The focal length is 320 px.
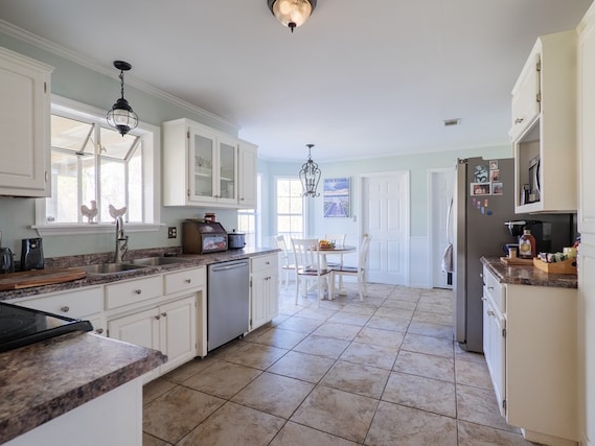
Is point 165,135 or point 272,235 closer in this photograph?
point 165,135

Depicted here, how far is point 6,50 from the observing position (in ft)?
5.56

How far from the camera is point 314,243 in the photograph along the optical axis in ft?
14.6

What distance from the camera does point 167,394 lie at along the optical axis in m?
2.17

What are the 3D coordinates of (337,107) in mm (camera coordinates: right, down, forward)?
(415, -1217, 3359)

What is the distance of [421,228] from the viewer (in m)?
5.44

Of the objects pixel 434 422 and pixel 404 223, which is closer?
pixel 434 422

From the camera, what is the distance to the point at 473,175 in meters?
2.89

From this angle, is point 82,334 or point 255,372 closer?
point 82,334

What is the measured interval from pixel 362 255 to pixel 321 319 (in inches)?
52.4

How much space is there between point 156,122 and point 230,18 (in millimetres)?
1399

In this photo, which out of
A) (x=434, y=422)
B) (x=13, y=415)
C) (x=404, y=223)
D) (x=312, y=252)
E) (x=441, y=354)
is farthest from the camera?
(x=404, y=223)

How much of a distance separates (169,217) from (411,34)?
250 centimetres

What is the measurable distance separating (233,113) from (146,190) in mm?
1293

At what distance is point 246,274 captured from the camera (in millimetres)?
3121

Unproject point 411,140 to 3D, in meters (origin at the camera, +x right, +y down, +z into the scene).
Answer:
(1.69, -1.22, 4.76)

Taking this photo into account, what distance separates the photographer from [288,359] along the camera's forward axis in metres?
2.70

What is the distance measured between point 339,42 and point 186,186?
68.1 inches

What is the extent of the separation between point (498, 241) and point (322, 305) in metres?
2.31

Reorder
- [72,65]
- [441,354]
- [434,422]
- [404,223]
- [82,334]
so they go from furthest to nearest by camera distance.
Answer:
[404,223], [441,354], [72,65], [434,422], [82,334]

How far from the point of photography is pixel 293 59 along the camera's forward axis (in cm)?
237

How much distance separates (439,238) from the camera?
543 centimetres

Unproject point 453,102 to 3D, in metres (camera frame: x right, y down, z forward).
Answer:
(1.58, -1.22, 3.26)
